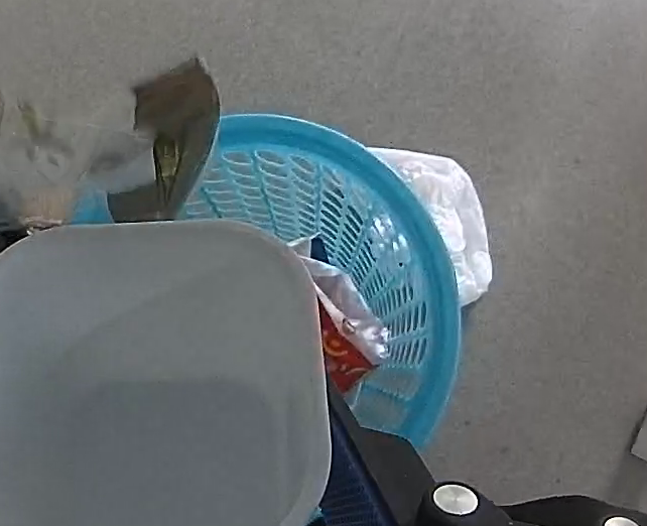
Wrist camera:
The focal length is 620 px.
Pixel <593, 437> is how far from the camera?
That's 49.3 centimetres.
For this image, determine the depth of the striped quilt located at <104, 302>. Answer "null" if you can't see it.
null
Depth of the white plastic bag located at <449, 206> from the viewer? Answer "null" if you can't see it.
I'd say 52.3 centimetres.
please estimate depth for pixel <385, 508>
About 8.7 centimetres.
